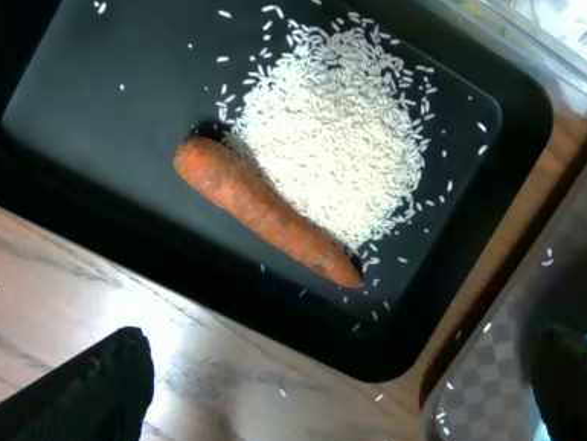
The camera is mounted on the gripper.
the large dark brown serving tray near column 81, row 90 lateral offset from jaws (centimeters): left 13.9
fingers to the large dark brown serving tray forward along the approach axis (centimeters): 19.0
